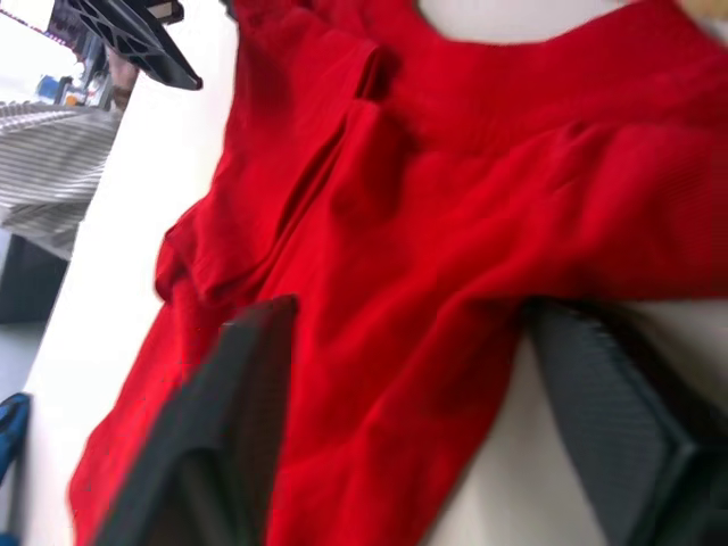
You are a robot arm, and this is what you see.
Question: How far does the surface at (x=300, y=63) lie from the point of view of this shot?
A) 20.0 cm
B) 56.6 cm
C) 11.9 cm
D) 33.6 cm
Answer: A

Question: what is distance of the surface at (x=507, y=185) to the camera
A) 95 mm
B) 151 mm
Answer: A

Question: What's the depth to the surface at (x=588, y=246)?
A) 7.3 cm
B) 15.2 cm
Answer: A

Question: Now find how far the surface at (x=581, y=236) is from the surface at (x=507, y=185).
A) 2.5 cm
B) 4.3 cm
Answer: A

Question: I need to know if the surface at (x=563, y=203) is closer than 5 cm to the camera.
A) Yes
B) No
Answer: B

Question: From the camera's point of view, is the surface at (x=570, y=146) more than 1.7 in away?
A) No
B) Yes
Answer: B

